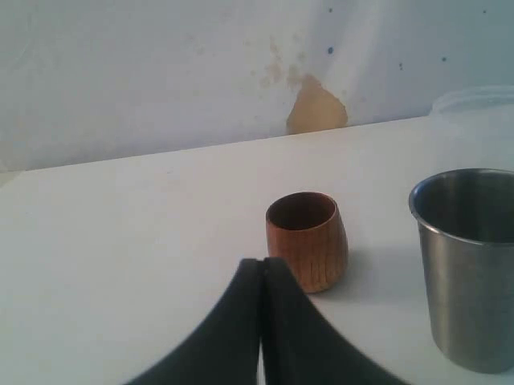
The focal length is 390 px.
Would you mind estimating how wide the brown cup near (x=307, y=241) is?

6.9 cm

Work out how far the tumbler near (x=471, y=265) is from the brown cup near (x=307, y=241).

12.7 cm

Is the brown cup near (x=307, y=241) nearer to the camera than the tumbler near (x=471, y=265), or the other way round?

the tumbler

